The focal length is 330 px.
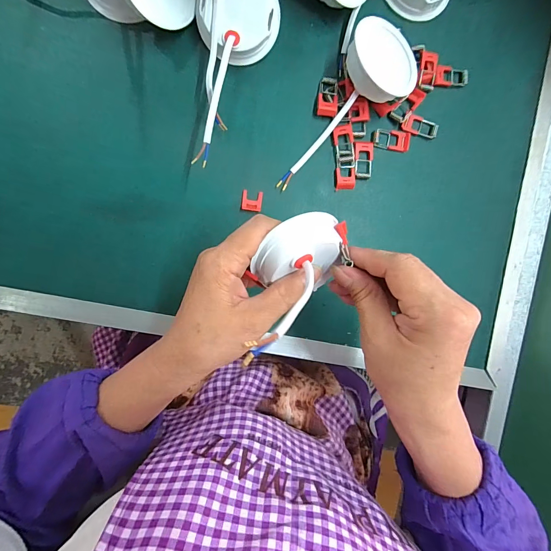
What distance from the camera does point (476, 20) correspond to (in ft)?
1.086

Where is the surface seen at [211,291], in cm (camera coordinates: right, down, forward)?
(-4.1, 1.0, 20.6)

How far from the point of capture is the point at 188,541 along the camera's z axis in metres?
0.176

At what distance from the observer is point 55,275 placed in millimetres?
302

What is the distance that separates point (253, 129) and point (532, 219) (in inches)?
12.03

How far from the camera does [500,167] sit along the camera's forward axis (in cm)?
34.2

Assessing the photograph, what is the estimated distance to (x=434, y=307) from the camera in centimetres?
18.1

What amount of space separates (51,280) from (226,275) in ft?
0.653

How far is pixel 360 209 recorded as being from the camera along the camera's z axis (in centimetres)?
33.0

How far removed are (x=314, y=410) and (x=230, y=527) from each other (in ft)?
0.612

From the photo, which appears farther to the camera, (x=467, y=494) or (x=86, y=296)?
(x=86, y=296)

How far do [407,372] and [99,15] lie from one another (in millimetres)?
381

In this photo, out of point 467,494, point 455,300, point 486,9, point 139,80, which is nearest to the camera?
point 455,300

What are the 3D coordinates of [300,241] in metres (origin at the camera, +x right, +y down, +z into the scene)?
(0.017, -0.022, 0.216)

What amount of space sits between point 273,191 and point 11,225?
0.238 meters

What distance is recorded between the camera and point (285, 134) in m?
0.313

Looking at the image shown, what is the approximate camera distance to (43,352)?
1036 mm

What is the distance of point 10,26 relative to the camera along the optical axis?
11.13 inches

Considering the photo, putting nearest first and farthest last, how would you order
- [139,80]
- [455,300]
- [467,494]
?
[455,300] < [467,494] < [139,80]

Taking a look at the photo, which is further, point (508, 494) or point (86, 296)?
point (86, 296)

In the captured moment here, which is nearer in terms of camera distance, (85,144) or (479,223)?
(85,144)

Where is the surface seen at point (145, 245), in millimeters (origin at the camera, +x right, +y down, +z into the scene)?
(-122, -28, 305)

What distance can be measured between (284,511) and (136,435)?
0.117 meters
